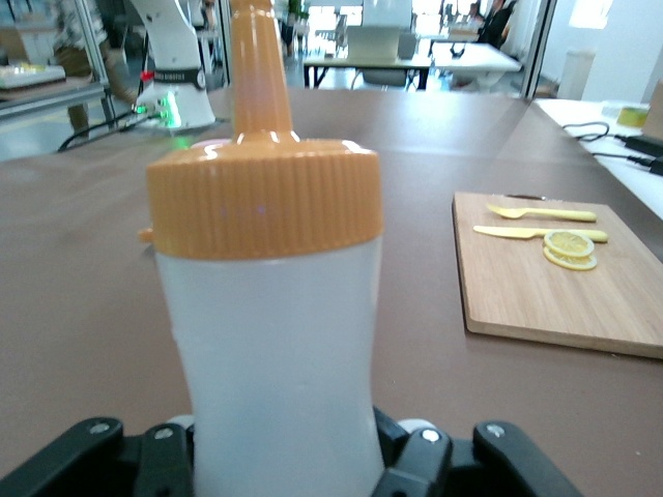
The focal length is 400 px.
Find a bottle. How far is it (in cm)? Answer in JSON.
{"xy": [267, 217], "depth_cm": 7.0}
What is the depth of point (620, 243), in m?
0.52
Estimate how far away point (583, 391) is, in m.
0.34
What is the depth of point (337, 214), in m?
0.07
